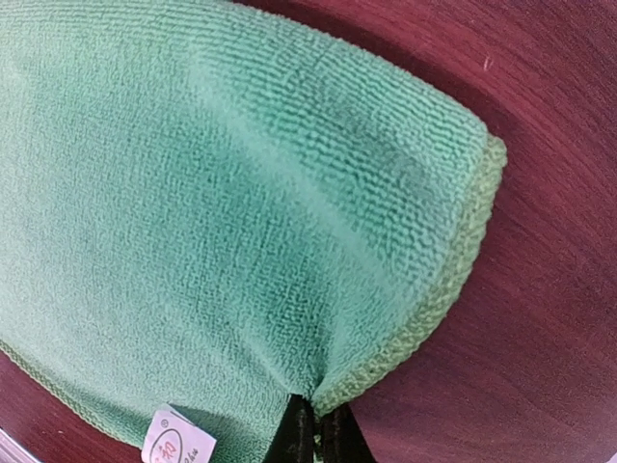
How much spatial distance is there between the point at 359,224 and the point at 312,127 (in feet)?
0.07

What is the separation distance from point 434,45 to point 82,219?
0.341 ft

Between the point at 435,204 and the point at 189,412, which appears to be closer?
the point at 435,204

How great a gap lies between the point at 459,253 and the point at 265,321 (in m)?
0.05

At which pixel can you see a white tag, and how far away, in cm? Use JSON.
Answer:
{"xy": [178, 446], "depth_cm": 9.6}

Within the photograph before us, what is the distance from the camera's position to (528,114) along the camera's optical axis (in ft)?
0.21

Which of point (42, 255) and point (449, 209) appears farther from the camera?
point (42, 255)

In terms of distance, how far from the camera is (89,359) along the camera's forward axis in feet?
0.32

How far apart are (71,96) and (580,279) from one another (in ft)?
0.51

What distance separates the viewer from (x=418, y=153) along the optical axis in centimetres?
6.2

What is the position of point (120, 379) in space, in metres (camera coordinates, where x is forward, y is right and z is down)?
(0.099, -0.072, 0.056)

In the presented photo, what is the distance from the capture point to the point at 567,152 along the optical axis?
0.210 ft

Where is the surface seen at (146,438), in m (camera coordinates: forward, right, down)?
(0.104, -0.070, 0.087)

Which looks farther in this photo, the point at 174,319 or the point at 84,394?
the point at 84,394

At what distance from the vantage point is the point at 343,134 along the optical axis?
0.207 feet

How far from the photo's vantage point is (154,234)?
0.08m

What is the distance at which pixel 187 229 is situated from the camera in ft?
0.26

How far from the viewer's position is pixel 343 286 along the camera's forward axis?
0.07 metres
